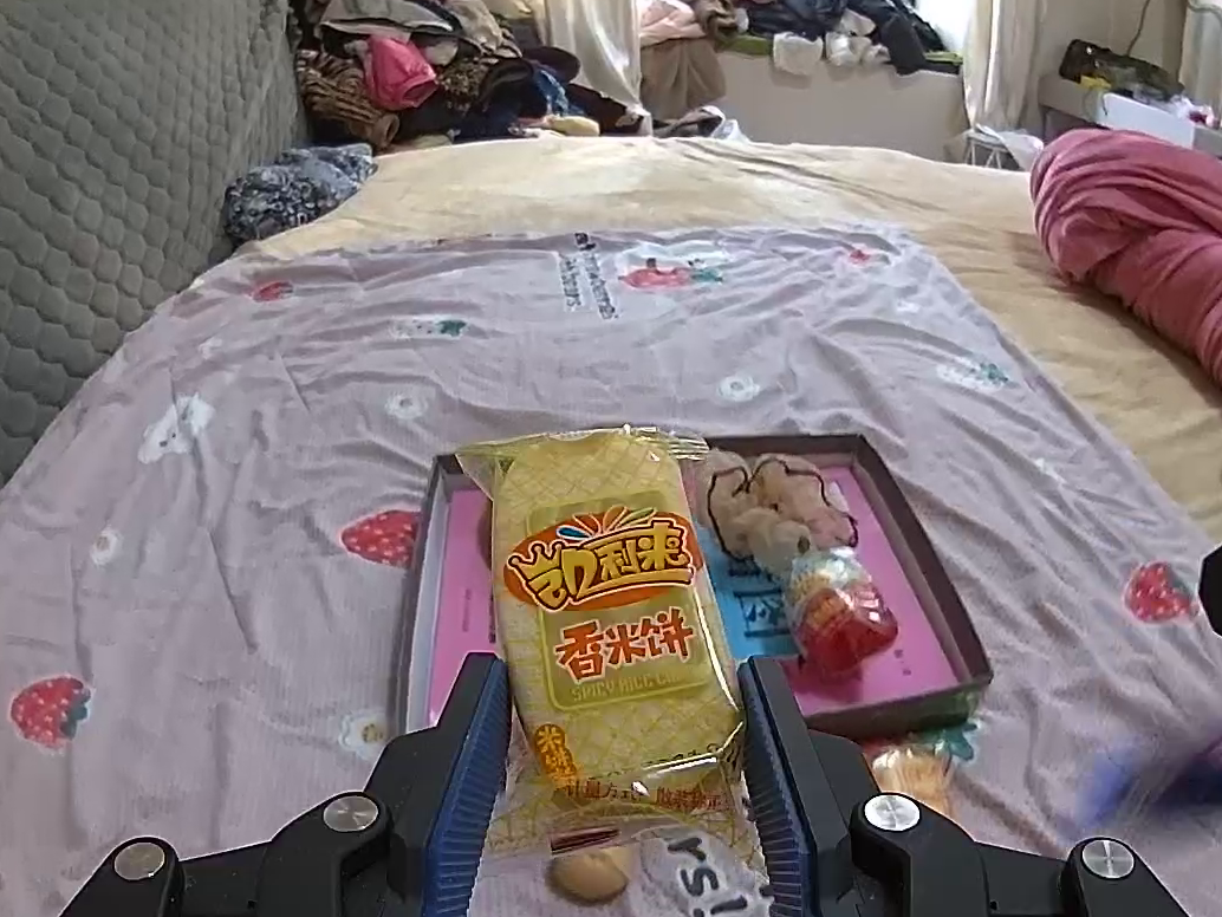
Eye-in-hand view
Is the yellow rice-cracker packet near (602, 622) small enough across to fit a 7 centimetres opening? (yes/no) yes
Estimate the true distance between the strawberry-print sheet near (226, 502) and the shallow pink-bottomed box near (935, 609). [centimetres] 49 centimetres
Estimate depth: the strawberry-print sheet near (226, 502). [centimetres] 49 centimetres
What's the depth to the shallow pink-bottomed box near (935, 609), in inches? 16 inches
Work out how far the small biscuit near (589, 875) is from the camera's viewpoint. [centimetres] 28 centimetres
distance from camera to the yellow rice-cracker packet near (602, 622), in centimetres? 12 centimetres
